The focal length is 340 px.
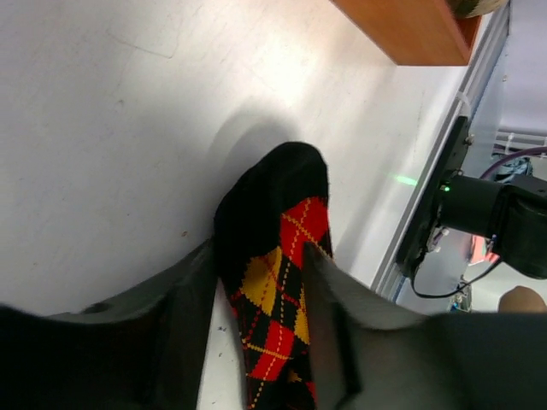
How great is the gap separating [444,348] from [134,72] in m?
0.113

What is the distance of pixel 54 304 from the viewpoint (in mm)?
108

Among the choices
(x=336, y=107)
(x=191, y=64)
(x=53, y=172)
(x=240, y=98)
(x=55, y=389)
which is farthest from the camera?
(x=336, y=107)

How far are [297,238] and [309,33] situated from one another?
0.335 feet

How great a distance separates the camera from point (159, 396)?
0.074 metres

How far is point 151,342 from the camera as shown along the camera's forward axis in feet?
0.214

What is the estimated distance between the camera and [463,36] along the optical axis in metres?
0.210

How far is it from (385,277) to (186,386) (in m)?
0.295

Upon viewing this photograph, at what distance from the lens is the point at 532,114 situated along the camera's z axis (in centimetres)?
57.9

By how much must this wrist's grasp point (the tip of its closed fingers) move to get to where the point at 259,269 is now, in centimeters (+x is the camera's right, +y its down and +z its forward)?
(0.0, 0.9, -0.3)

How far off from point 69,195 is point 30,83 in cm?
3.3

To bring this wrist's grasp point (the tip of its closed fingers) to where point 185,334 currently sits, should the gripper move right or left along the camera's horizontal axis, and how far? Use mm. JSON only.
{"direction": "left", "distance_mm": 17}

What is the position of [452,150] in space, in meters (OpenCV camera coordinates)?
(0.207, -0.065, 0.380)

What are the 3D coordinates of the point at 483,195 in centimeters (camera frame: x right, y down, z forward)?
(22.3, -1.3, 35.0)

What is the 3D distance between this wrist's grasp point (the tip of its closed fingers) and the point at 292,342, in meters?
0.074

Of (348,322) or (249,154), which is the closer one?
(348,322)

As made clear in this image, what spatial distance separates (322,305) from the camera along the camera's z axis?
7.8cm

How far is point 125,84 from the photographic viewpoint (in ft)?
0.349

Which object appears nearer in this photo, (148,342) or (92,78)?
(148,342)

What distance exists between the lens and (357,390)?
0.057m

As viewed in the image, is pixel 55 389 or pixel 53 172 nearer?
pixel 55 389

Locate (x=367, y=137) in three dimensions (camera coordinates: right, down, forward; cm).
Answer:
(6.9, -5.1, 24.1)

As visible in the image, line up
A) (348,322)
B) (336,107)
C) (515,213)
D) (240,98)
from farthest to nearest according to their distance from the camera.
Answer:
(515,213)
(336,107)
(240,98)
(348,322)

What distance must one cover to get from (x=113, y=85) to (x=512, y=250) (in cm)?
36.9

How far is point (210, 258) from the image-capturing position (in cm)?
12.2

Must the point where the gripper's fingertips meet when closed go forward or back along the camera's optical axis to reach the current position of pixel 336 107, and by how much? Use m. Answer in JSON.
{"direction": "forward", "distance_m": 0.051}

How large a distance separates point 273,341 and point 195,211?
86mm
